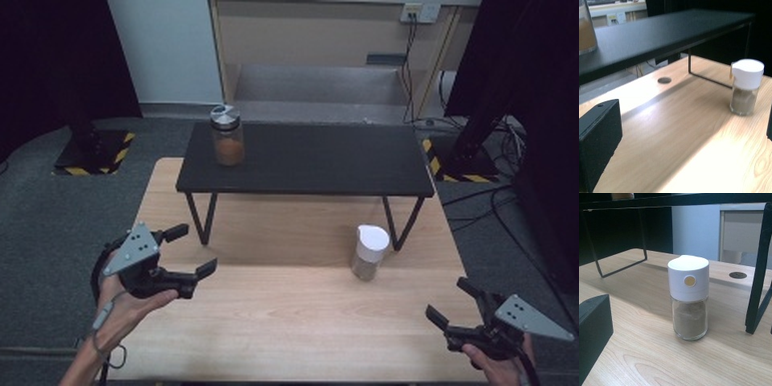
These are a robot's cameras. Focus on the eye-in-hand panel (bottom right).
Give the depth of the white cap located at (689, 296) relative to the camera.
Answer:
Depth: 28.6 cm.
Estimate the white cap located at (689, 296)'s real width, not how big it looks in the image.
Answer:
Around 6.4 cm across.
